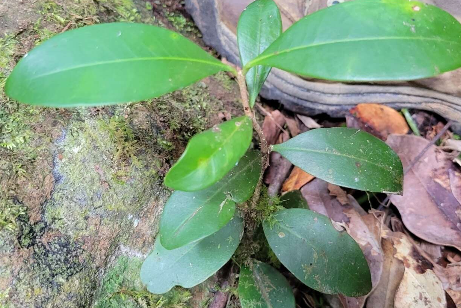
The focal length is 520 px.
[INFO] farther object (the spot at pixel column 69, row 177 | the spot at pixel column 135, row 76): spot at pixel column 69, row 177
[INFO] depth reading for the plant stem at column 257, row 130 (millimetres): 323
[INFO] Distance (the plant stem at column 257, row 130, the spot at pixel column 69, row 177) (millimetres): 138
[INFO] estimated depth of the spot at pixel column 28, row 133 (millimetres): 357
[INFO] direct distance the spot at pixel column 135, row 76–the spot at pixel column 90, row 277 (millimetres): 165
